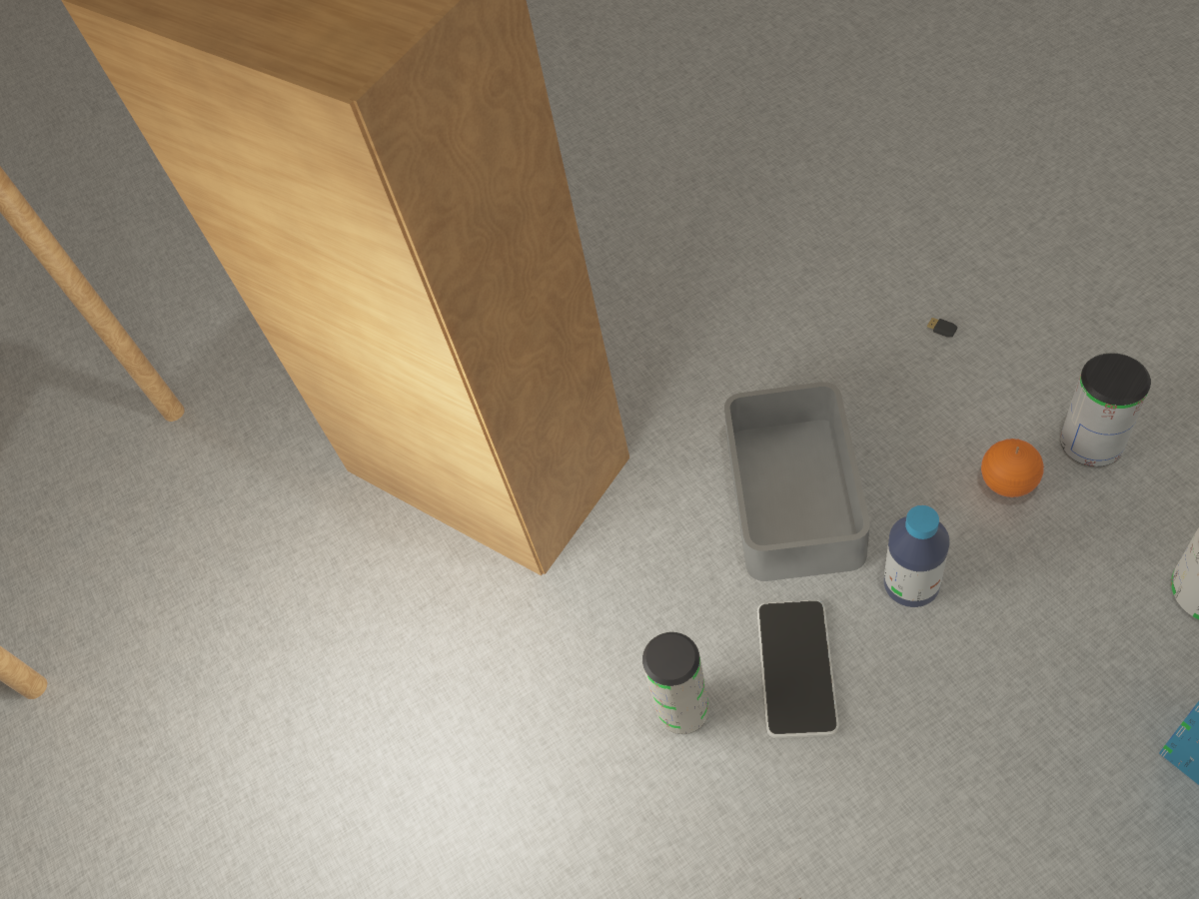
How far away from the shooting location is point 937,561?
3.623ft

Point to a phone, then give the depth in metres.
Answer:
[796, 669], 1.151 metres

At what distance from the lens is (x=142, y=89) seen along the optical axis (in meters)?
0.887

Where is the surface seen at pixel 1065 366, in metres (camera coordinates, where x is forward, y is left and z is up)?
(1.316, -0.537, 0.096)

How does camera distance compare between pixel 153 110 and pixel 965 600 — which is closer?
pixel 153 110

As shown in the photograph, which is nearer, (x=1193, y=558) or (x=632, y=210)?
(x=1193, y=558)

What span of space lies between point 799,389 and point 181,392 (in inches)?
31.56

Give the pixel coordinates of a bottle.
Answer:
[916, 557]

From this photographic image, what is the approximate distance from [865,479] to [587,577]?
12.92 inches

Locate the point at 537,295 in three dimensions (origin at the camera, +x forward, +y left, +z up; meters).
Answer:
(1.011, 0.055, 0.137)

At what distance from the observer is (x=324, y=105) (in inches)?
29.45

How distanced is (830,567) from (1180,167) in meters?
0.740

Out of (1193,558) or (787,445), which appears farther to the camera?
(787,445)

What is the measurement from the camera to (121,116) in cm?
184.7

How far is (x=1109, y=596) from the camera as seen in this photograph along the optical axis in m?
1.154

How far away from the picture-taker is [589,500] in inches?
50.55

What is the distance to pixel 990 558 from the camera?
1.196 meters

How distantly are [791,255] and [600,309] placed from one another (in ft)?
0.838

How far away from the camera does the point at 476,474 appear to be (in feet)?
3.710
